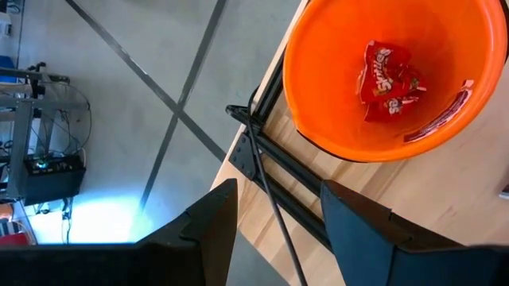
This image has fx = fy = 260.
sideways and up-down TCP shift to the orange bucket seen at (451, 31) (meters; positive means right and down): [+0.157, -0.073]
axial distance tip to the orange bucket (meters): 0.145
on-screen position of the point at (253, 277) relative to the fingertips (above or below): below
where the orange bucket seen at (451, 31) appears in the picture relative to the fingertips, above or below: above
